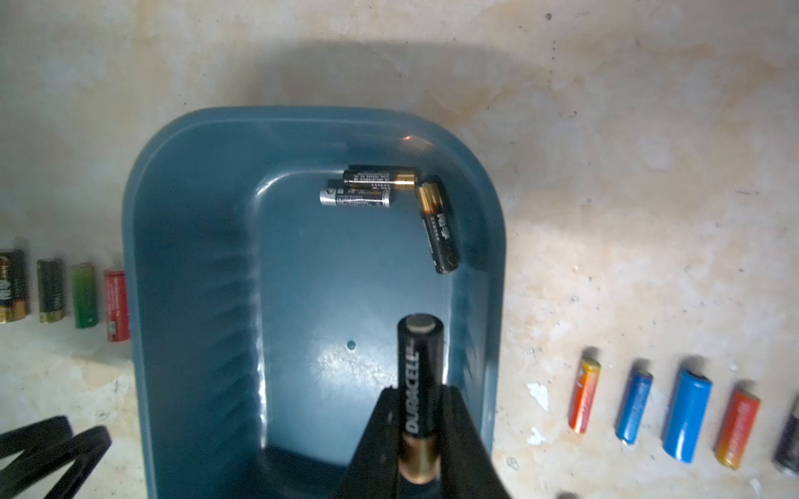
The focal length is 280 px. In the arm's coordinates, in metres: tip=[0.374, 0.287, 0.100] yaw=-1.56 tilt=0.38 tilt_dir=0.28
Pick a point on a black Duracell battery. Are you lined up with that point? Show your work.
Black Duracell battery: at (420, 329)
Going straight down, the gripper lands at: (408, 404)
Gap right in the picture ≈ 0.004 m
Gap up in the picture ≈ 0.031 m
Picture right, in the arm's axes = (cos(yaw), sin(yaw)) = (cos(-1.56), sin(-1.56)) = (0.011, -1.000)
Picture up, in the arm's axes = (-sin(yaw), cos(yaw)) = (1.000, 0.011)
Move = gap right * picture right + gap up * picture up = 0.004 * (0.011, -1.000) + 0.031 * (1.000, 0.011) = (0.031, -0.004) m
Goal = tip + move = (0.374, 0.287) + (0.031, -0.004) = (0.405, 0.283) m
Length of the move = sqrt(0.031^2 + (-0.004)^2) = 0.031 m
Lined up (within 0.02 m)? 0.031 >= 0.02, so no
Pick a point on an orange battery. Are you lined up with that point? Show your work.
Orange battery: at (589, 366)
Going straight down, the gripper lands at: (408, 404)
Gap right in the picture ≈ 0.100 m
Gap up in the picture ≈ -0.023 m, after correcting for the viewing angle (in raw pixels, the point is above the landing spot)
Picture right, in the arm's axes = (cos(yaw), sin(yaw)) = (cos(-1.56), sin(-1.56)) = (0.011, -1.000)
Picture up, in the arm's axes = (-sin(yaw), cos(yaw)) = (1.000, 0.011)
Move = gap right * picture right + gap up * picture up = 0.100 * (0.011, -1.000) + (-0.023) * (1.000, 0.011) = (-0.022, -0.100) m
Goal = tip + move = (0.374, 0.287) + (-0.022, -0.100) = (0.352, 0.187) m
Length of the move = sqrt((-0.022)^2 + (-0.100)^2) = 0.102 m
Lined up (within 0.02 m)? 0.102 >= 0.02, so no
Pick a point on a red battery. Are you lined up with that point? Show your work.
Red battery: at (117, 323)
Going straight down, the gripper lands at: (408, 404)
Gap right in the picture ≈ -0.211 m
Gap up in the picture ≈ -0.011 m, after correcting for the viewing angle (in raw pixels, the point is above the landing spot)
Picture right, in the arm's axes = (cos(yaw), sin(yaw)) = (cos(-1.56), sin(-1.56)) = (0.011, -1.000)
Picture up, in the arm's axes = (-sin(yaw), cos(yaw)) = (1.000, 0.011)
Move = gap right * picture right + gap up * picture up = -0.211 * (0.011, -1.000) + (-0.011) * (1.000, 0.011) = (-0.013, 0.211) m
Goal = tip + move = (0.374, 0.287) + (-0.013, 0.211) = (0.361, 0.498) m
Length of the move = sqrt((-0.013)^2 + 0.211^2) = 0.211 m
Lined up (within 0.02 m)? 0.211 >= 0.02, so no
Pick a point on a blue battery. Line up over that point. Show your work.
Blue battery: at (692, 394)
Going straight down, the gripper lands at: (408, 404)
Gap right in the picture ≈ 0.156 m
Gap up in the picture ≈ -0.034 m, after correcting for the viewing angle (in raw pixels, the point is above the landing spot)
Picture right, in the arm's axes = (cos(yaw), sin(yaw)) = (cos(-1.56), sin(-1.56)) = (0.011, -1.000)
Picture up, in the arm's axes = (-sin(yaw), cos(yaw)) = (1.000, 0.011)
Move = gap right * picture right + gap up * picture up = 0.156 * (0.011, -1.000) + (-0.034) * (1.000, 0.011) = (-0.032, -0.156) m
Goal = tip + move = (0.374, 0.287) + (-0.032, -0.156) = (0.342, 0.131) m
Length of the move = sqrt((-0.032)^2 + (-0.156)^2) = 0.159 m
Lined up already (within 0.02 m)? 0.159 >= 0.02, so no
